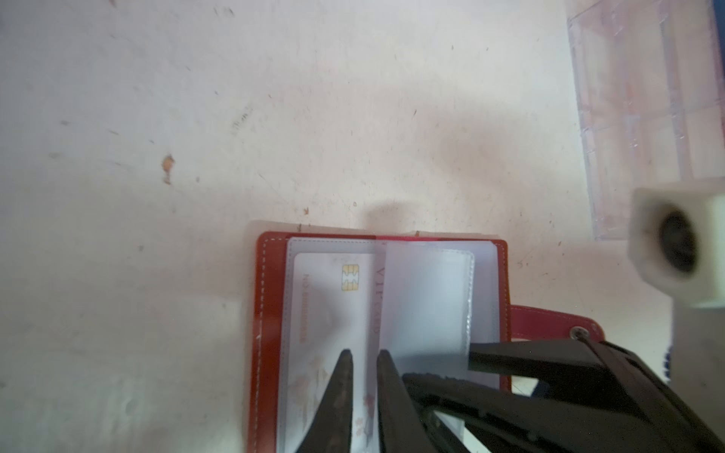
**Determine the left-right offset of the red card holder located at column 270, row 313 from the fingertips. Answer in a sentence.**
The left/right gap between the gripper fingers and the red card holder located at column 270, row 313 measures 39 millimetres to the left.

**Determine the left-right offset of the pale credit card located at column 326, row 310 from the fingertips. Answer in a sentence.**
The left/right gap between the gripper fingers and the pale credit card located at column 326, row 310 measures 17 millimetres to the left.

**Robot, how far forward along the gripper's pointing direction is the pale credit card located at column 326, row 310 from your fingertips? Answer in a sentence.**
Depth-wise, along the approach, the pale credit card located at column 326, row 310 lies in front of the fingers by 27 millimetres.

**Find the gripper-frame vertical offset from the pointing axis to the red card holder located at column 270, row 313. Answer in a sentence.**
To line the gripper up with the red card holder located at column 270, row 313 in its own frame, it must move 7 millimetres up.

